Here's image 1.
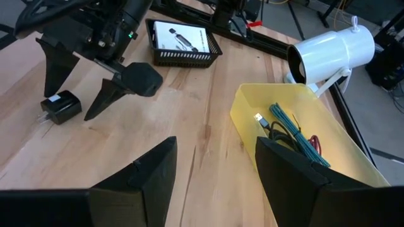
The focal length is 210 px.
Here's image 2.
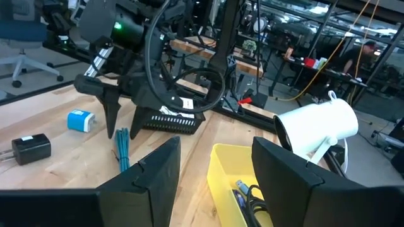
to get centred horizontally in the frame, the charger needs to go right.
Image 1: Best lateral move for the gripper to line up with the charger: left.
